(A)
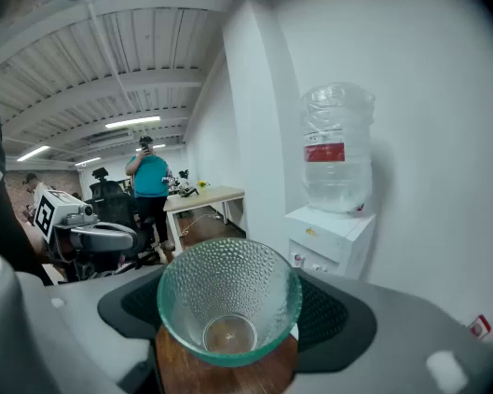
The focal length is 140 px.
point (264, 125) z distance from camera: 87.9 cm
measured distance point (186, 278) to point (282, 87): 103.8 cm
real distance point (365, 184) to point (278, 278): 51.9 cm
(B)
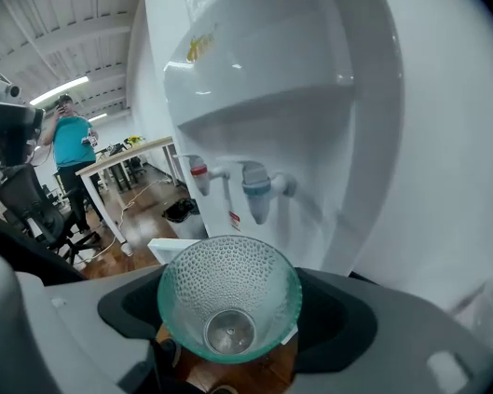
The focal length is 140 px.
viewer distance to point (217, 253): 9.1 cm
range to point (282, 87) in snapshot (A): 75.6 cm
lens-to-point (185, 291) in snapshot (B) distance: 7.7 cm
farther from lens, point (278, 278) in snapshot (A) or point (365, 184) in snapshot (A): point (365, 184) in snapshot (A)
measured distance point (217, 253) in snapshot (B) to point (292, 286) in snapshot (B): 5.2 cm
